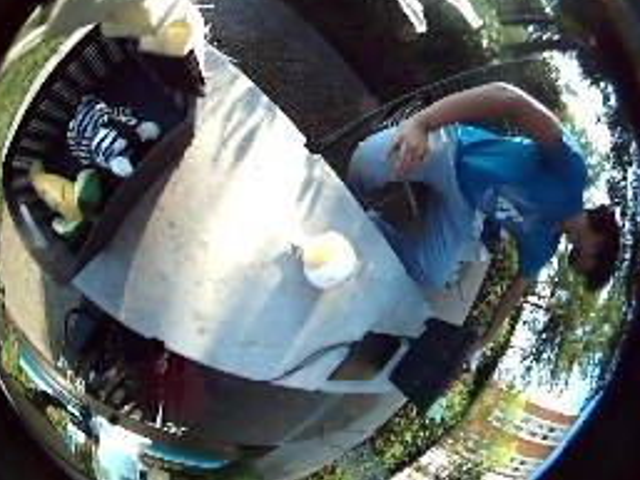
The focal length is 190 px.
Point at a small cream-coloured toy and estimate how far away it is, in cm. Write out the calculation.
Location: (327, 257)
Edges: (320, 234), (336, 283)
Span in the image = sqrt((336 - 320)^2 + (283 - 234)^2) = 52 px
Real span: about 10.9 cm
Distance from the camera = focal length * real span / span in the image = 190 * 10.9 / 52 = 39.8 cm
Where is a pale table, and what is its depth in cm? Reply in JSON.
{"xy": [222, 227], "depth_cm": 35.4}
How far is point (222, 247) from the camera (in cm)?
35.9
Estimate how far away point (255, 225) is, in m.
0.384
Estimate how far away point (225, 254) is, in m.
0.362
